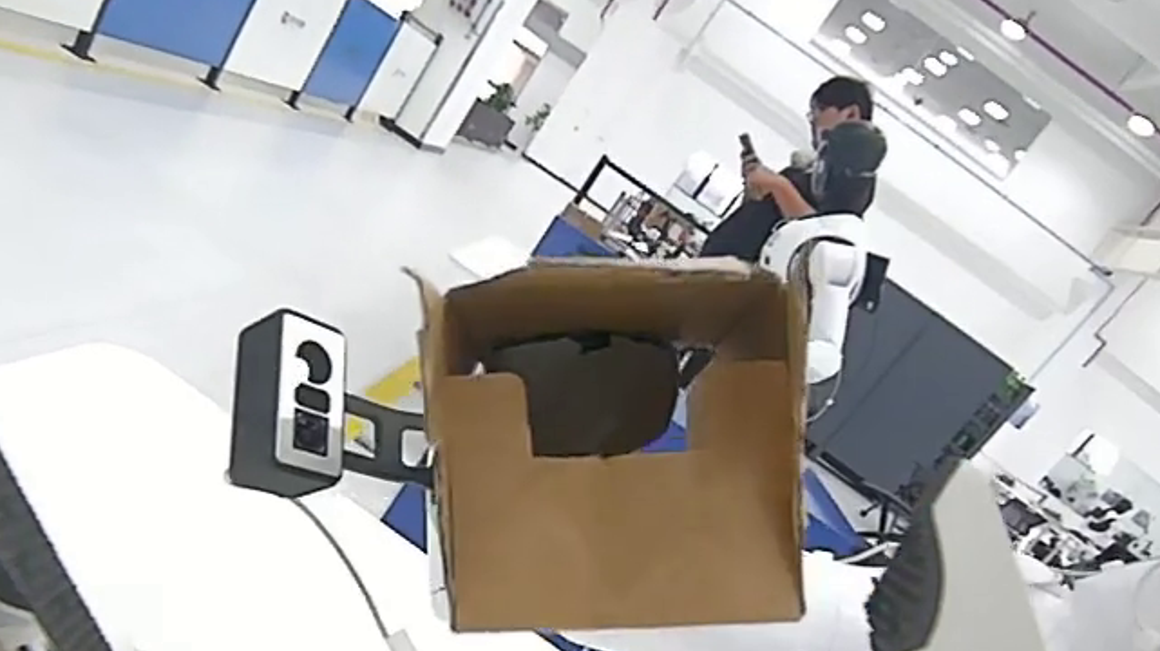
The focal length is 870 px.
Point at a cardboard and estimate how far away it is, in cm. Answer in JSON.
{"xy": [634, 539], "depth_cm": 19.5}
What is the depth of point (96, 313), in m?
2.283
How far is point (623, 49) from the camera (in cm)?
683.3
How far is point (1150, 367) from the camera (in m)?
6.319
